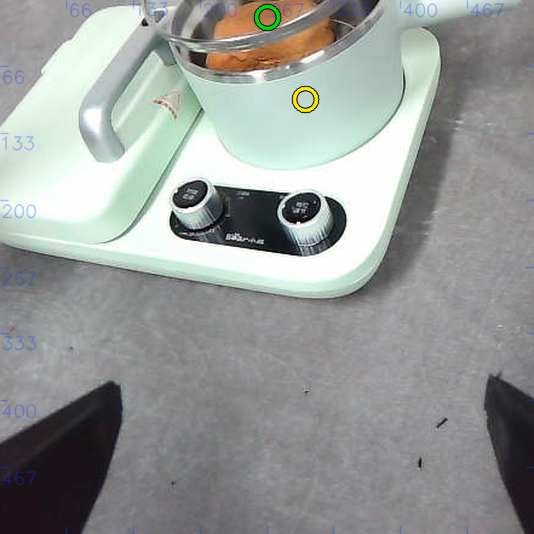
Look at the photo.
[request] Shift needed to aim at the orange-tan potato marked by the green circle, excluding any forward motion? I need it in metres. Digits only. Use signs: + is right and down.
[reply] [-0.02, -0.09]
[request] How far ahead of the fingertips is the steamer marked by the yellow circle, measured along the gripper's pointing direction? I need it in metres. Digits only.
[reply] 0.26
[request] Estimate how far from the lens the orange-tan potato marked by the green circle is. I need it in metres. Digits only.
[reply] 0.36
